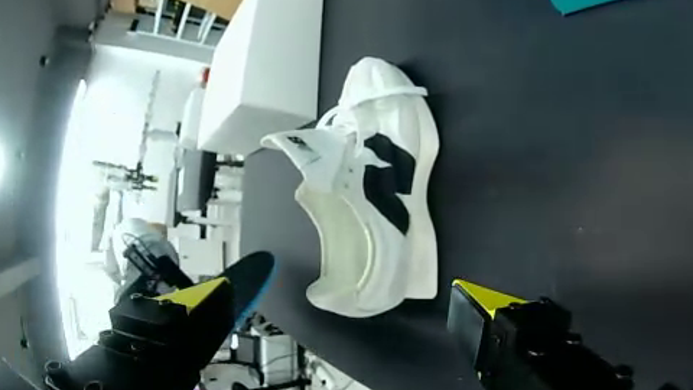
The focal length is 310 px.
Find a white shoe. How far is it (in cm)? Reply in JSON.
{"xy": [364, 162], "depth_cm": 28.0}
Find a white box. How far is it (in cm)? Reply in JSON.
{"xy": [262, 90], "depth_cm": 46.0}
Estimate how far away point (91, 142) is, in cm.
330.5
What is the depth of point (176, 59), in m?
4.196
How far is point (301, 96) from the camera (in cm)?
50.4
